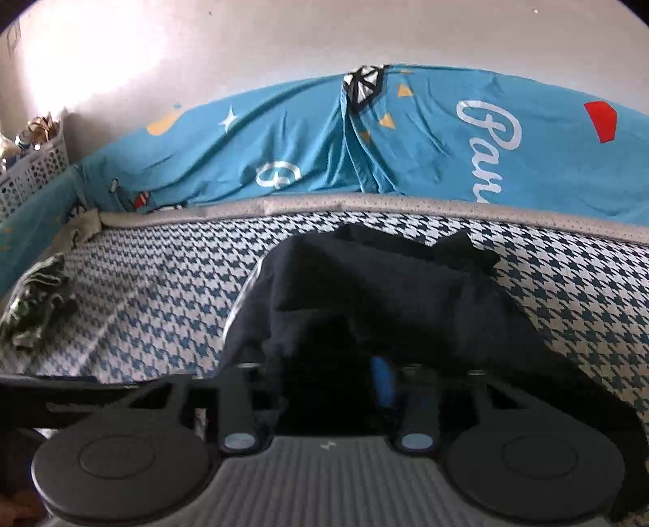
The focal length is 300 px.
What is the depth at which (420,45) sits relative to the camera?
31.1 cm

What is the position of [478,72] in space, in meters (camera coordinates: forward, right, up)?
(0.273, 0.187, 0.259)

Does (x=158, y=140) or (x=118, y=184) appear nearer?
(x=158, y=140)

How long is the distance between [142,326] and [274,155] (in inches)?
10.89

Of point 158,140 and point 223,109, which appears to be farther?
point 158,140

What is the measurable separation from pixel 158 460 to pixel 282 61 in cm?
50.7

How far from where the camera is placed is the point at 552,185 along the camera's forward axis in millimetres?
279

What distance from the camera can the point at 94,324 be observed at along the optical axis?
0.312m

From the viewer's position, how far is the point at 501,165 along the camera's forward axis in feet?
0.974

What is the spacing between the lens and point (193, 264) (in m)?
0.352

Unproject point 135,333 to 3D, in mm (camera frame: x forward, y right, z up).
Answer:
(287, -216, -58)

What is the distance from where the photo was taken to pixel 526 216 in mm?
292

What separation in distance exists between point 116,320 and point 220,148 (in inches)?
11.23

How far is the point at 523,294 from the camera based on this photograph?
225 millimetres

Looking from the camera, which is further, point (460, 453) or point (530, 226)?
point (530, 226)

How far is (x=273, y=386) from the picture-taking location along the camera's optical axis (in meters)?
0.082

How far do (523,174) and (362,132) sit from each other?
0.204m

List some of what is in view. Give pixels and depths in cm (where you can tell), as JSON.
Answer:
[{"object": "white perforated basket", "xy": [32, 175]}, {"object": "teal cartoon-print quilt", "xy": [405, 155], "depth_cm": 33.2}, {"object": "black garment", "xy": [384, 299]}, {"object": "crumpled green patterned garment", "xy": [36, 299]}]
